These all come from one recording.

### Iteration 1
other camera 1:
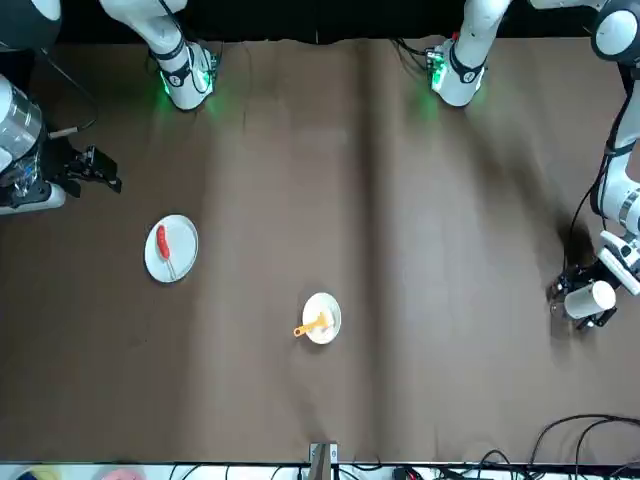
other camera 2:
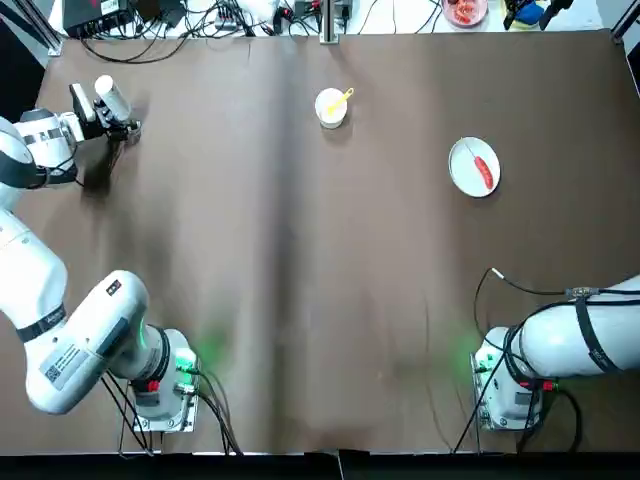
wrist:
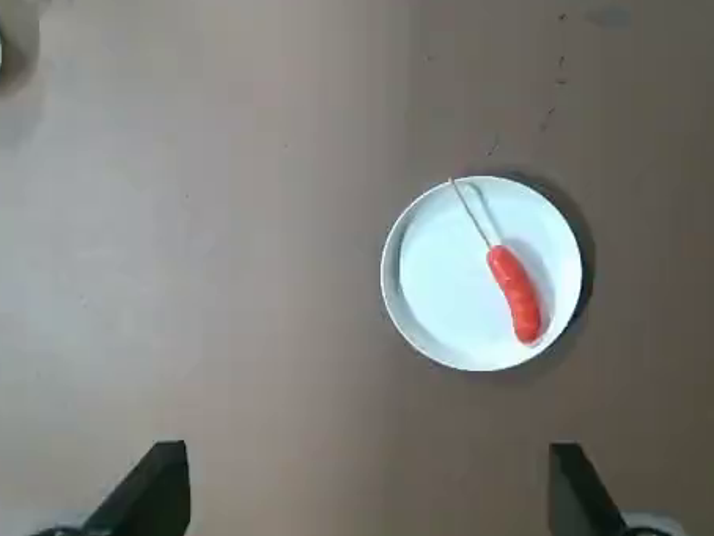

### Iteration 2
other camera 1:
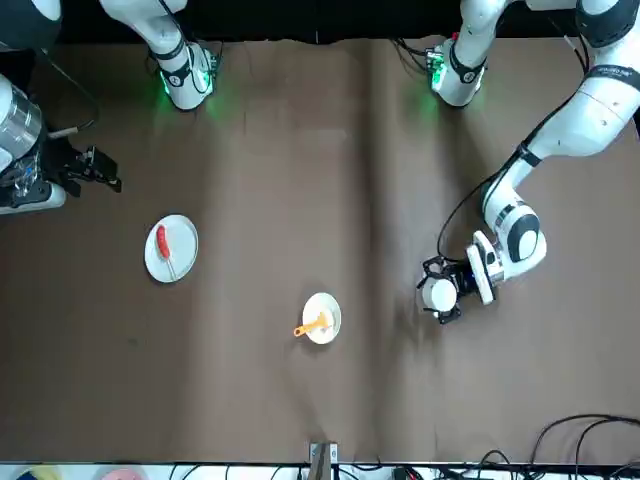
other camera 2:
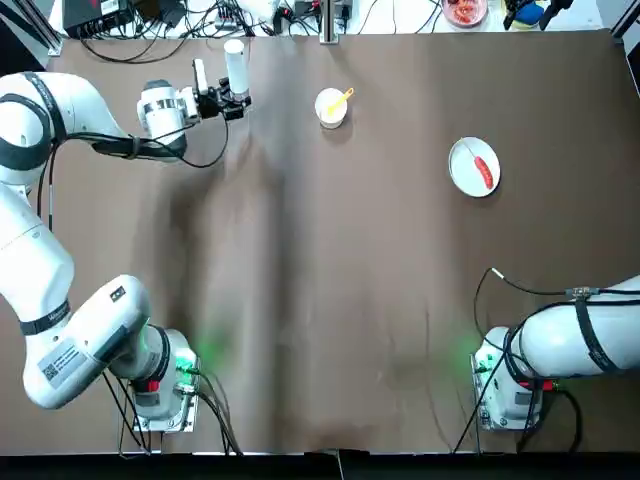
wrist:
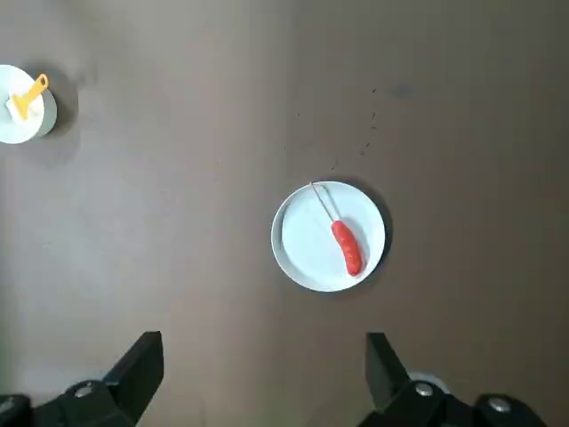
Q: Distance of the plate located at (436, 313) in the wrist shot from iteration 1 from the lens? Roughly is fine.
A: 58 cm
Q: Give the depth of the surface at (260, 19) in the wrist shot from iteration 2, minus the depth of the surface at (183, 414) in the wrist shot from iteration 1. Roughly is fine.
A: -12 cm
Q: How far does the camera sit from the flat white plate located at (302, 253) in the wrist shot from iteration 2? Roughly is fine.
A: 58 cm
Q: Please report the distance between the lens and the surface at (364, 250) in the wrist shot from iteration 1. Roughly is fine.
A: 58 cm
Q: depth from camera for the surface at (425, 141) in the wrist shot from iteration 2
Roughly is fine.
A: 54 cm
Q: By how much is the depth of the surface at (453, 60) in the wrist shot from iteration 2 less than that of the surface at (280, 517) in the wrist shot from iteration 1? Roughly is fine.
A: 14 cm
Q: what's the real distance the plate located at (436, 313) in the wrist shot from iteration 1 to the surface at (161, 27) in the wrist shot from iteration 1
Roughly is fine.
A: 37 cm
